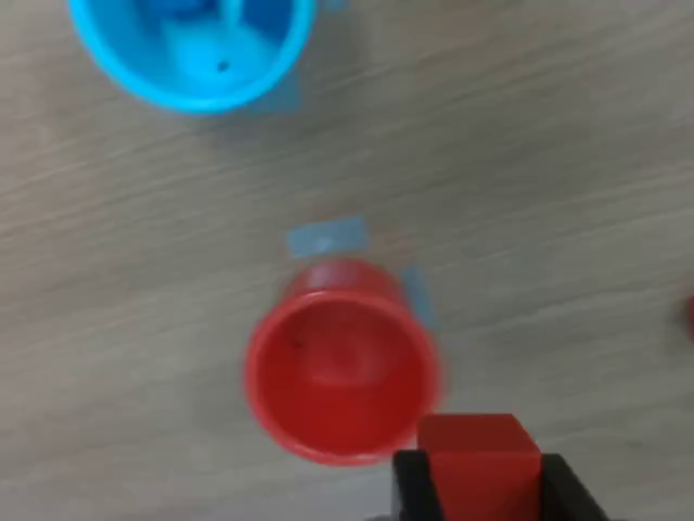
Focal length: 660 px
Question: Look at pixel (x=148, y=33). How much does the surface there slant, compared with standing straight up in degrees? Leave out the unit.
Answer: 12

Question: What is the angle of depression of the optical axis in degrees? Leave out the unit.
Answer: 72

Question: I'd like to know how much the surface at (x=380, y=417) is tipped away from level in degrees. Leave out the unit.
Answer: 85

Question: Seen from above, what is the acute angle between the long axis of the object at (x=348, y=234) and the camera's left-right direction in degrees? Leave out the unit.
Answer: 10

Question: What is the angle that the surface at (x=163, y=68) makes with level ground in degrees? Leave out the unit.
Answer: 86

